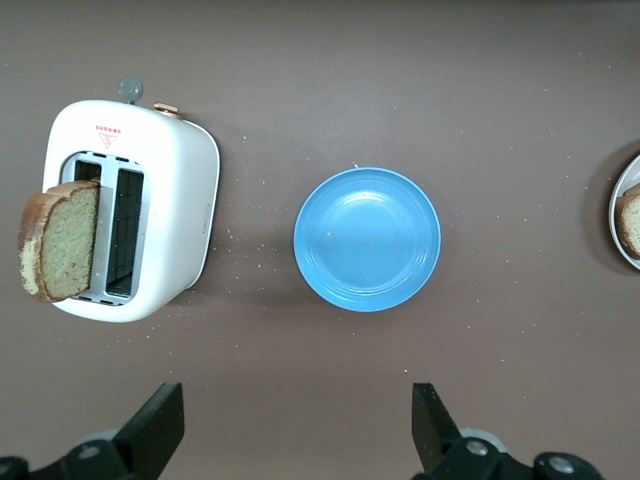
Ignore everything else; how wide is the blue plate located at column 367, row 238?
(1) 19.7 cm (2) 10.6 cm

(1) 19.7 cm

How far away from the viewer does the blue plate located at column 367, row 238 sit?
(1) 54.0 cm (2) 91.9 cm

(1) 54.0 cm

